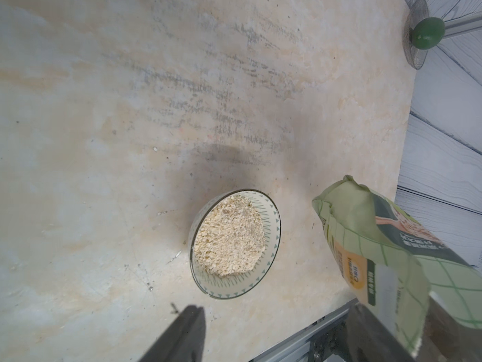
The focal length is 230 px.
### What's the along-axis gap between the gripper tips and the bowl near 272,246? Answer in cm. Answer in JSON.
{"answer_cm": 16.5}

